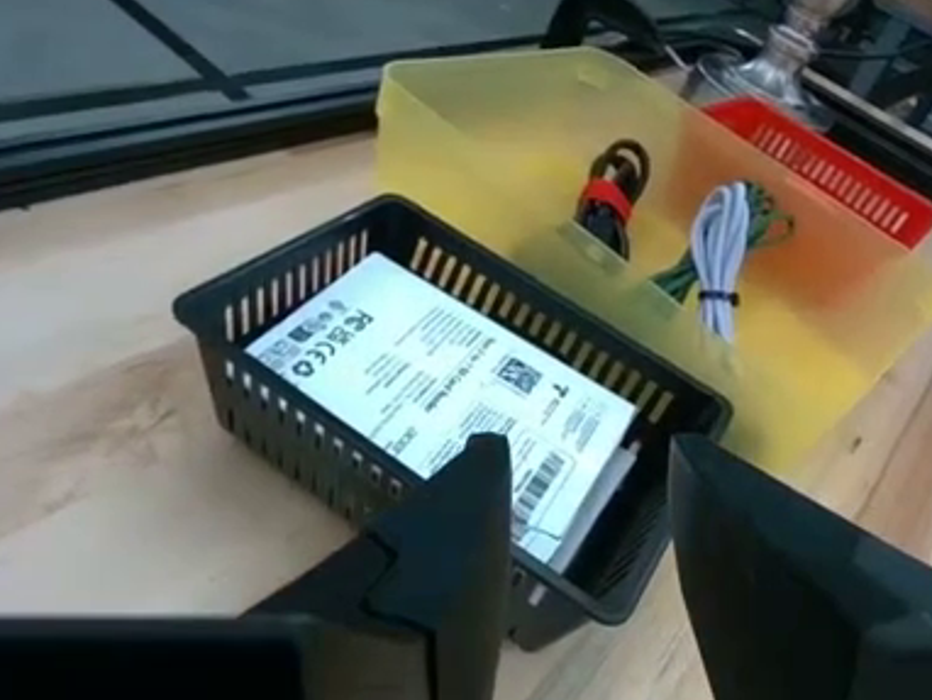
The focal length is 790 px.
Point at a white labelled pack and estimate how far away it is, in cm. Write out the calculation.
Position in the image: (423, 364)
Edges: (300, 306), (609, 498)
Span in pixels = √((609 - 300)² + (498 - 306)²) = 364 px
Actual span ≈ 12.3 cm
Distance from the camera = focal length × actual span / span in pixels = 790 × 12.3 / 364 = 26.7 cm
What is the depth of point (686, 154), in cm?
46.5
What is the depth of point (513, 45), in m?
3.095
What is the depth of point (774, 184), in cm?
43.8
